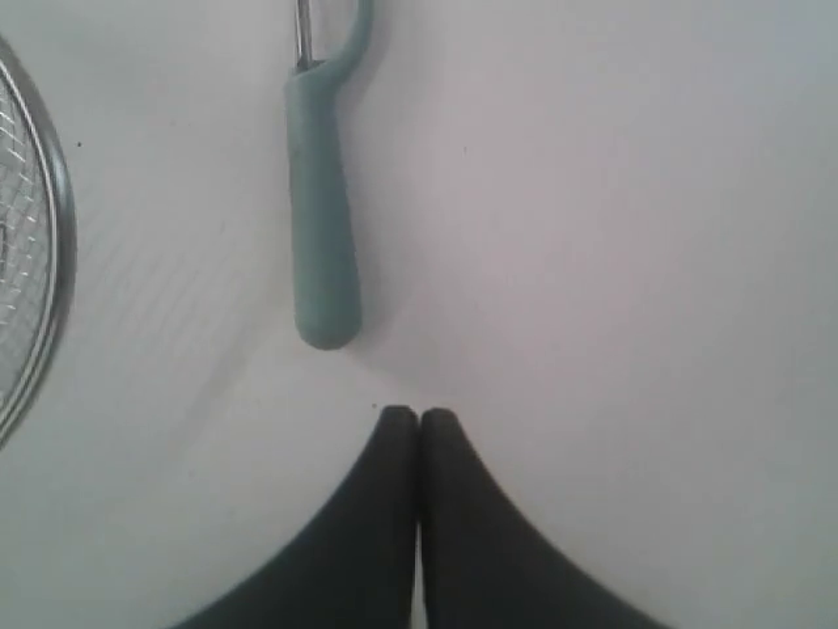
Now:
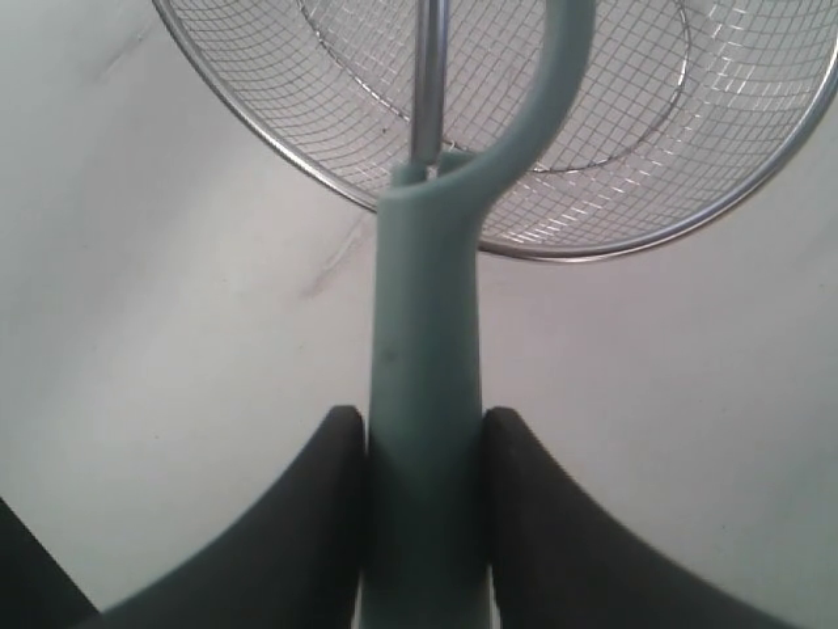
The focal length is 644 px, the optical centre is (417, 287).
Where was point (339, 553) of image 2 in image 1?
on the gripper
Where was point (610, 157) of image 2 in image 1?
out of view
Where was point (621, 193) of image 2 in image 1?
out of view
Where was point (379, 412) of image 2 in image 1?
moved
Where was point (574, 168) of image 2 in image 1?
out of view
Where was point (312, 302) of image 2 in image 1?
out of view
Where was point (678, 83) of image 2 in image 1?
out of view
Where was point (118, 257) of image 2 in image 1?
out of view
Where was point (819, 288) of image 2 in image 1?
[198, 484]
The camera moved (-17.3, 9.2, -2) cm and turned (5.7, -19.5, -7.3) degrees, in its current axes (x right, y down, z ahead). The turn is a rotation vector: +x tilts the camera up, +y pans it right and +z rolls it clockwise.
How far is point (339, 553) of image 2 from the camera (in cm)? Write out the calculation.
Match in image 1: it moves with the camera, so can't triangulate
Depth ≈ 9.2 cm
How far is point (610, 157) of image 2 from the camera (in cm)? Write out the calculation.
Match in image 1: out of view, so can't triangulate
Depth ≈ 28.9 cm
